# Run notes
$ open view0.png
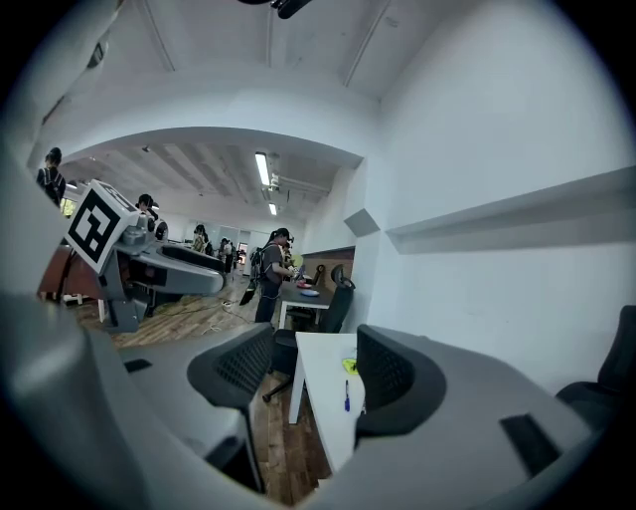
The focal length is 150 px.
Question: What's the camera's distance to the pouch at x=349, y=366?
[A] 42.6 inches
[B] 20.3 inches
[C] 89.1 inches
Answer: B

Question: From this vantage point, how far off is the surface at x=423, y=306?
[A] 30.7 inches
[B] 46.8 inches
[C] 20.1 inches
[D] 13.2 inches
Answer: A

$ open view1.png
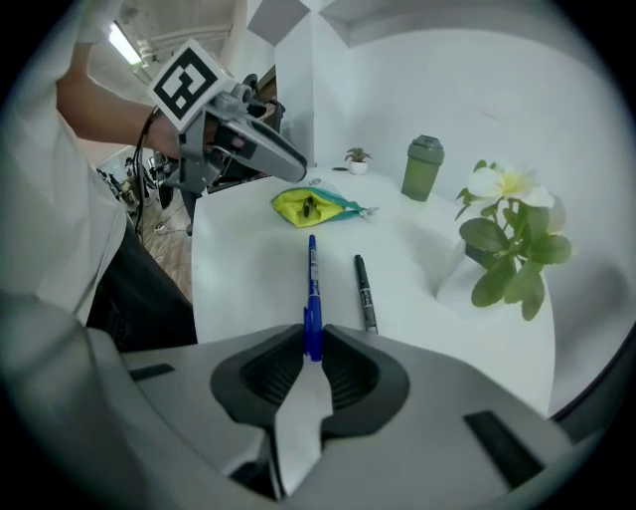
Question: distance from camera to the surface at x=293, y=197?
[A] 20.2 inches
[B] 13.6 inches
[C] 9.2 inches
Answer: C

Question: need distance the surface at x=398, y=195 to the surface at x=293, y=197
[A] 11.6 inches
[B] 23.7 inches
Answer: A

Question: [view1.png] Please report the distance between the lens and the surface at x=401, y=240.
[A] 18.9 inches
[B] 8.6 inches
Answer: B

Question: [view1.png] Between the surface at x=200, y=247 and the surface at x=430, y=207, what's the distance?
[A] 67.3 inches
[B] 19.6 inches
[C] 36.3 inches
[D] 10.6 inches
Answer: B

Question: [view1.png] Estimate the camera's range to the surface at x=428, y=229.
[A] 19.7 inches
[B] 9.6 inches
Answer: B

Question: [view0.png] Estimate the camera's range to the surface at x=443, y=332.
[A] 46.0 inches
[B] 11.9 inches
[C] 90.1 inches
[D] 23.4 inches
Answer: D

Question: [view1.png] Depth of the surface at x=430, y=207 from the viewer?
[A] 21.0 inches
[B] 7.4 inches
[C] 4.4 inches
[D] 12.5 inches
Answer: D

